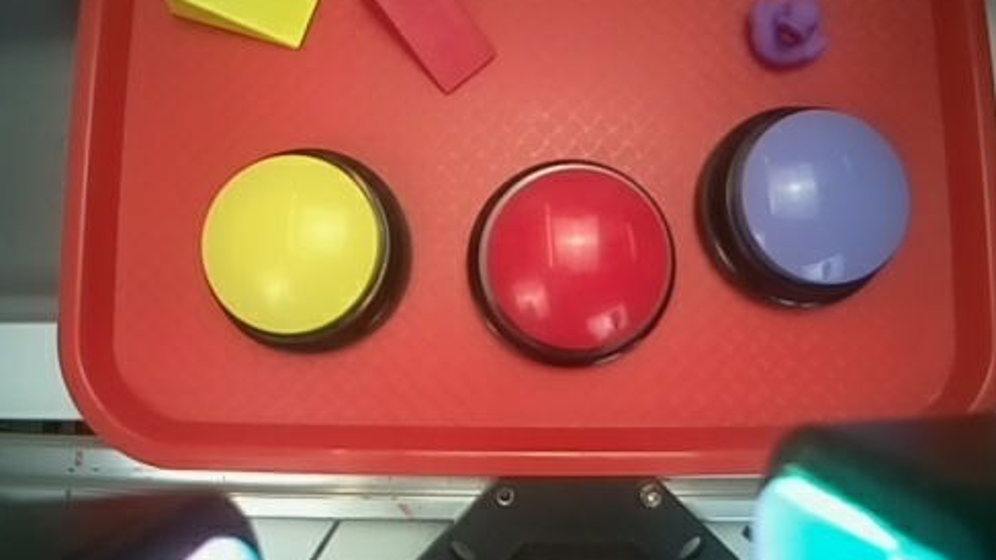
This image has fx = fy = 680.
(1) How wide should I open the fingers to get around the yellow button at (293, 244)? A rough figure will do. Tell me briefly.
Solution: About 7 centimetres.
(2) The blue-purple button at (812, 195) and the small red wedge block at (428, 17): distance? A rough figure will do. Answer in a sentence.
Solution: It's about 17 centimetres.
(3) Is the red button at (571, 258)'s width bigger than 10 centimetres? Reply YES or NO.
Solution: NO
(4) Find the depth of the yellow button at (293, 244). A rough figure will do. Answer in a sentence.
Solution: The yellow button at (293, 244) sits about 26 centimetres away.
